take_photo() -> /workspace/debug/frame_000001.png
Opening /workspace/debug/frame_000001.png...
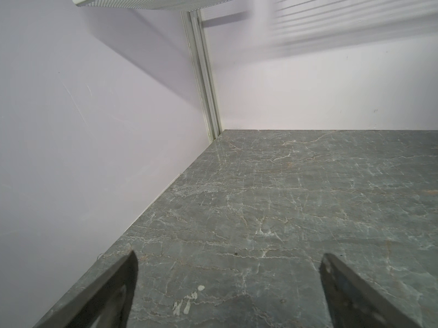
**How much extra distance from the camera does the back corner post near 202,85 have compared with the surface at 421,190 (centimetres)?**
26.9 cm

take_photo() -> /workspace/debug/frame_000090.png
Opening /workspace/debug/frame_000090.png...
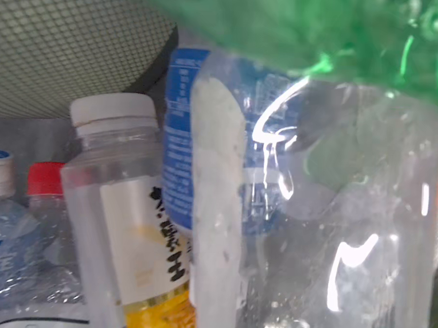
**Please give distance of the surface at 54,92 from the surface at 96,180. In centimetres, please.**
4.5 cm

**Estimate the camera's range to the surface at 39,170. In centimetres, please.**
22.4 cm

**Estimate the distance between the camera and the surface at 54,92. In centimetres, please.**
18.5 cm

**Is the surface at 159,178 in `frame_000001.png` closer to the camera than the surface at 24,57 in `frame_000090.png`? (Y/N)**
N

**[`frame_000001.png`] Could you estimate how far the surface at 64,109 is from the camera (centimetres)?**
26.9 cm

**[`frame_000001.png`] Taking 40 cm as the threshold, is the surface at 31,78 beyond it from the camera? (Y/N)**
N

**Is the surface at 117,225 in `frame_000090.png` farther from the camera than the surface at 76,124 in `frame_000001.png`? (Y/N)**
N

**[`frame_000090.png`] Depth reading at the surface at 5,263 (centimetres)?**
21.5 cm

